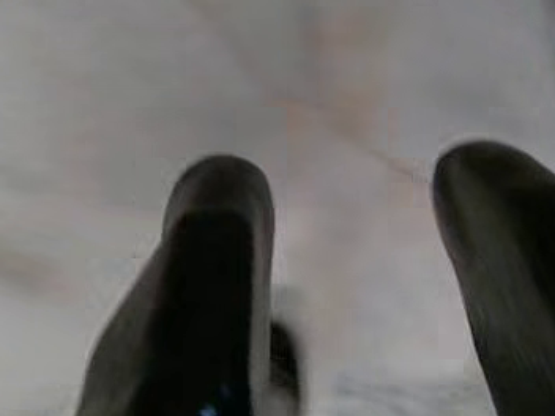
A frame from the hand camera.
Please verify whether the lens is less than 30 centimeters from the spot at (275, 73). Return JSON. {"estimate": false}
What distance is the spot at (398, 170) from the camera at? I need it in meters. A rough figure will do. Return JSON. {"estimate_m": 0.63}
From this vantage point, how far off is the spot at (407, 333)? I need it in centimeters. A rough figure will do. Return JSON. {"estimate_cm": 62}
